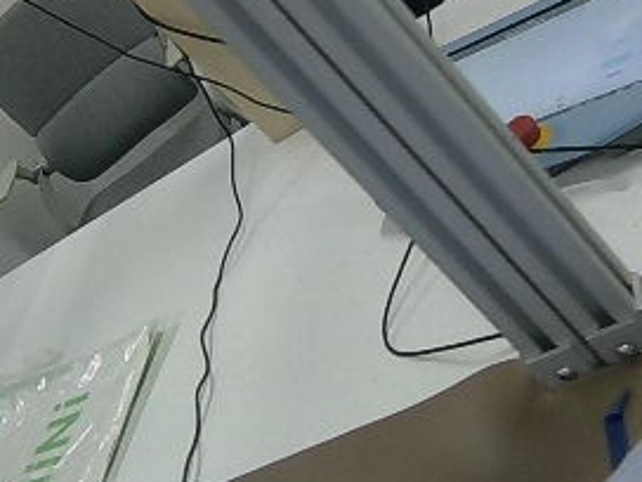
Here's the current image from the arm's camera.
Distance of the point at (218, 480) relative to the point at (22, 379)? Report lengths in metres. 0.49 m
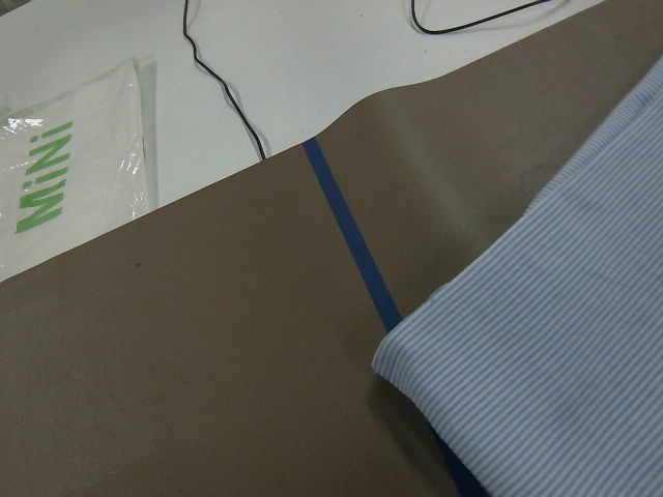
Distance of the point at (394, 373) relative to the point at (120, 187)? Report lengths in metres. 0.41 m
